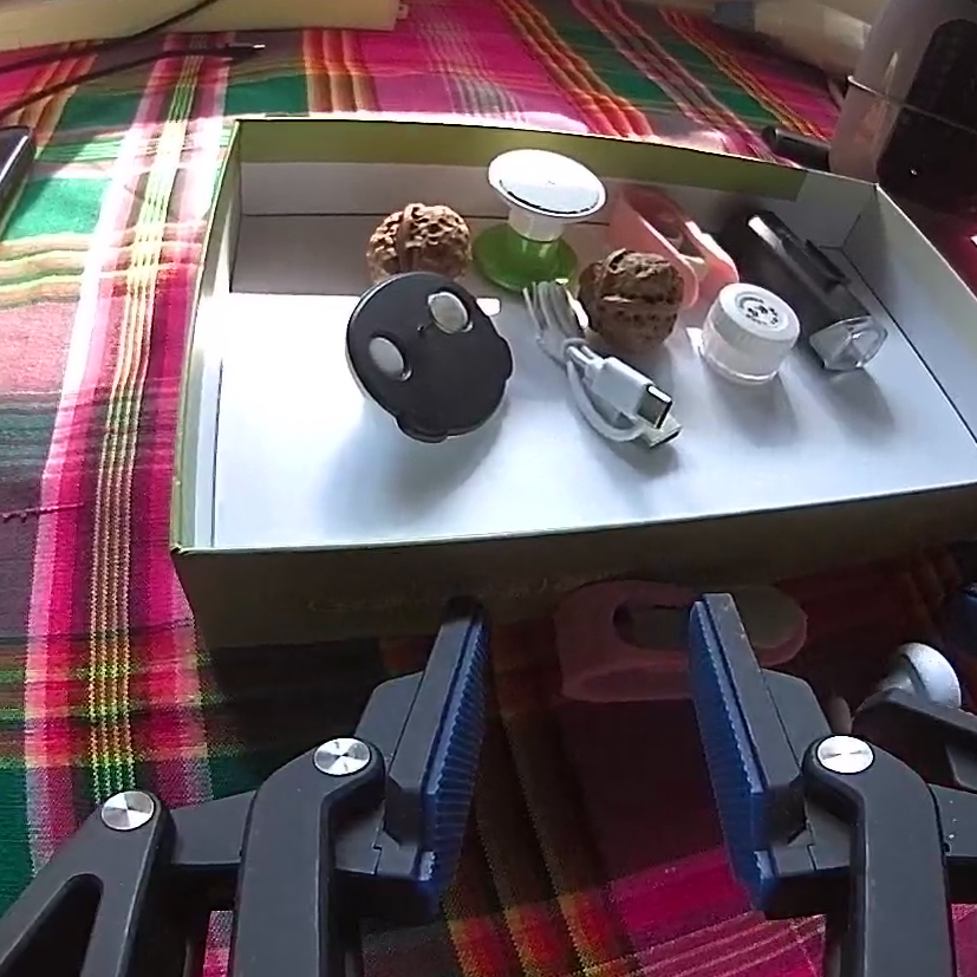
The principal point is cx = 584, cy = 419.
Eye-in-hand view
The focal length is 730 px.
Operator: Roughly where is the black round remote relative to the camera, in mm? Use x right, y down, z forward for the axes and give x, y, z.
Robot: (-37, -16, 163)
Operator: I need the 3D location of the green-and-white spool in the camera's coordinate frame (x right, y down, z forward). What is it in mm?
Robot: (-12, -61, 192)
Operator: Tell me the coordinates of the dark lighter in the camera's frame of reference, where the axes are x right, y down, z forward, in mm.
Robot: (72, -46, 227)
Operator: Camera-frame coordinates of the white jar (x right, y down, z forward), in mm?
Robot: (46, -28, 203)
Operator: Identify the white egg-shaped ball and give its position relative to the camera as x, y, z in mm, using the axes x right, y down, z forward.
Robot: (73, 52, 138)
